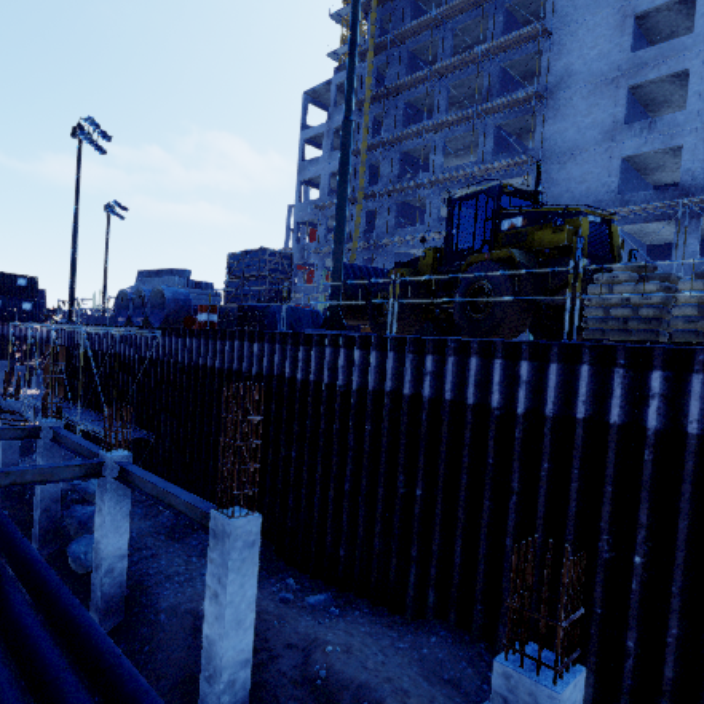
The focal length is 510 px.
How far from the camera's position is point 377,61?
145ft

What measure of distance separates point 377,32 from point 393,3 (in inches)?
89.7

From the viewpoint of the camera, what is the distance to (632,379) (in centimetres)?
850

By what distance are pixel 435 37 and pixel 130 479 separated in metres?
41.0

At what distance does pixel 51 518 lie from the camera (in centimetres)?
1484

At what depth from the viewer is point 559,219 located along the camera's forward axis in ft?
39.5

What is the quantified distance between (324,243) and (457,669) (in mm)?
41491

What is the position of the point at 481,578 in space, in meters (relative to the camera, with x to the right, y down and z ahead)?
(2.39, 4.31, 9.86)

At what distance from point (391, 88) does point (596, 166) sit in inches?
689

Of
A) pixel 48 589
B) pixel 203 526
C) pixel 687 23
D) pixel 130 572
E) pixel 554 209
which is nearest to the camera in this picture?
pixel 203 526

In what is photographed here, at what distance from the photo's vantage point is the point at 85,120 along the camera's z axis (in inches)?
1058

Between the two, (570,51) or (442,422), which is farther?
(570,51)

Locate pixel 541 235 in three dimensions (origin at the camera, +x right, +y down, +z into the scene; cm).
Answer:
(423, -263, 1218)

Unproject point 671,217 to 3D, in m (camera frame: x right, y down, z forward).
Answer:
(16.93, -7.16, 29.60)

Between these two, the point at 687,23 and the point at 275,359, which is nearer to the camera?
the point at 275,359

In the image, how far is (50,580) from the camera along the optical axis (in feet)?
35.3

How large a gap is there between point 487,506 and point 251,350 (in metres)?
8.28

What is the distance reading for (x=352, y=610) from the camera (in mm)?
11299

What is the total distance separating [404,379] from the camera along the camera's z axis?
11348 mm

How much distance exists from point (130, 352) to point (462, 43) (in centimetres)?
3677

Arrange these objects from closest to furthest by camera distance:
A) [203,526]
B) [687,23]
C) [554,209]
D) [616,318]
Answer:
[203,526]
[616,318]
[554,209]
[687,23]

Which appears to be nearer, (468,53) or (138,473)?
(138,473)

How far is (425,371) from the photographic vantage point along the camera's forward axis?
10962 millimetres
